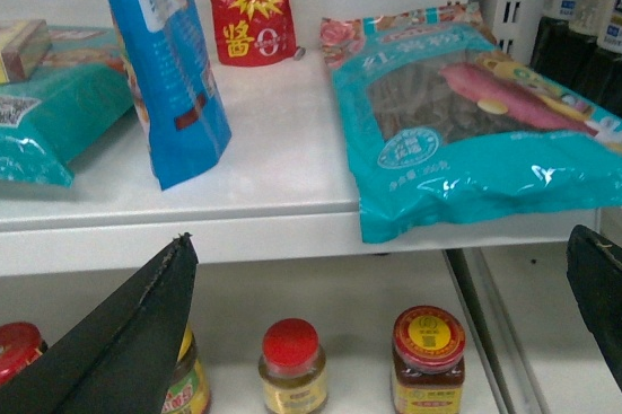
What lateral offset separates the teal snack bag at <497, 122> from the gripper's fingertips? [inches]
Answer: Something like 3.8 inches right.
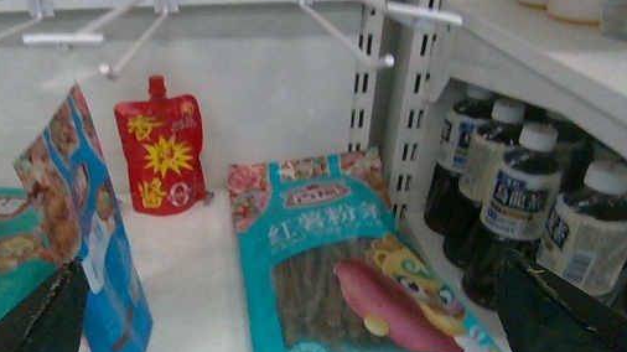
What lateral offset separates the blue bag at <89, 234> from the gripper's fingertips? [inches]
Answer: Something like 4.6 inches left.
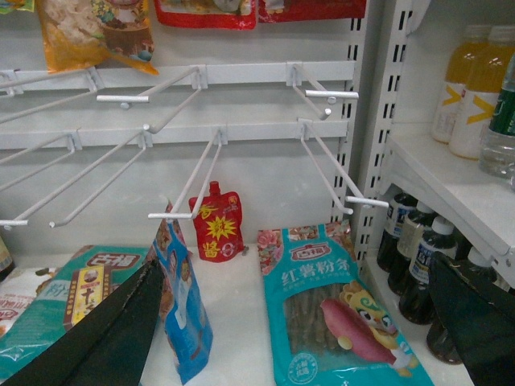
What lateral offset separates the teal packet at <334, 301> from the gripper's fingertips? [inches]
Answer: Something like 4.0 inches right.
